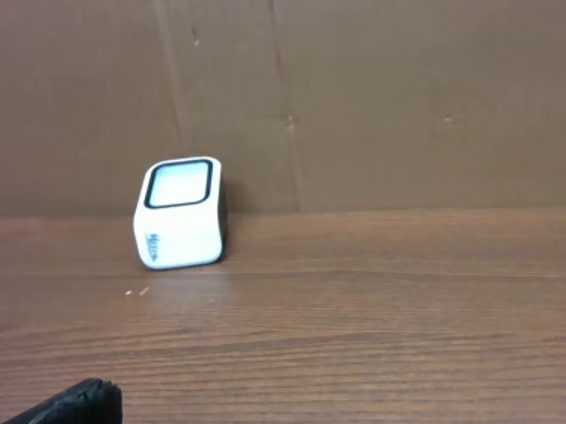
what is distance of point (174,402) to the camera
Measure in mm. Number only.
366
what is distance of point (32,261) to the camera
Measure in mm. Number only.
635
what is distance of point (29,55) to the camera
Measure in mm. Number only.
685
what is distance of point (393,109) to the camera
Measure in mm. Number only.
571
what is distance of point (43,233) to the camera
Measure in mm. Number only.
716
